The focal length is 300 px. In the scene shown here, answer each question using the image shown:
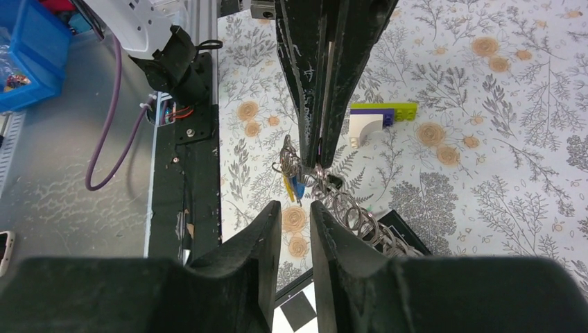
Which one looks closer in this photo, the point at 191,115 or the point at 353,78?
the point at 353,78

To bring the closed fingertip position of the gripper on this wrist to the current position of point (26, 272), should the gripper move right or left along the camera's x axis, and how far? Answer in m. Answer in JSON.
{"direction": "left", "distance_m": 0.029}

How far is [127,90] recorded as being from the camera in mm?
620

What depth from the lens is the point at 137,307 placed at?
0.031m

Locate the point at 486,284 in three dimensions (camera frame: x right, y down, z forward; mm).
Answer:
(20, 12, 32)

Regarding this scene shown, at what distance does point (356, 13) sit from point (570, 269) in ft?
1.351

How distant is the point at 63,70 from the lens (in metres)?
0.683

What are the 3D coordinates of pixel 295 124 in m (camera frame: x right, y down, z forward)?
(-0.002, -0.076, 0.501)

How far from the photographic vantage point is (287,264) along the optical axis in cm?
41.8

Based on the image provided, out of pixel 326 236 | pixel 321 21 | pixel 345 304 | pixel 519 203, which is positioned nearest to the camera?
pixel 345 304

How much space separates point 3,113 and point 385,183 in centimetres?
85.1

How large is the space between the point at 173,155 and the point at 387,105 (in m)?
0.368

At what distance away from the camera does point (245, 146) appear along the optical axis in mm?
507

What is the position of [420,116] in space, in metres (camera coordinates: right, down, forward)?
(0.189, -0.081, 0.457)

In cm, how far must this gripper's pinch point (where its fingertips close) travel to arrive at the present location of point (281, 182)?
31.8

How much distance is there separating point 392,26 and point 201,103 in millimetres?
372

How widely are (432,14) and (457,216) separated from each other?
361 millimetres

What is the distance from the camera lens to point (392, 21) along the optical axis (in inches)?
21.14

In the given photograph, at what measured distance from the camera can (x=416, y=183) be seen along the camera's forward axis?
421mm

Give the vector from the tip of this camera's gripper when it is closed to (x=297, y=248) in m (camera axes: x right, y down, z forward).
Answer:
(0.002, 0.092, 0.275)

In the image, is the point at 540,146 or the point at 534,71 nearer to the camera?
the point at 540,146

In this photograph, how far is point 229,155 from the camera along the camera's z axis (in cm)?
50.7

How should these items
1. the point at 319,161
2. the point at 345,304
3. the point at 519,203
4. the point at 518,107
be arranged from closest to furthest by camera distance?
the point at 345,304, the point at 319,161, the point at 519,203, the point at 518,107

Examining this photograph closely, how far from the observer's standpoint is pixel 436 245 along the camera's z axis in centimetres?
38.6

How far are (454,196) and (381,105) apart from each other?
163 millimetres

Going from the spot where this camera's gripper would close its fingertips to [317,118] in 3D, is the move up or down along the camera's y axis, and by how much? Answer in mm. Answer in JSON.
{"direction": "up", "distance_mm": 43}

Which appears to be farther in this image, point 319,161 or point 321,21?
point 319,161
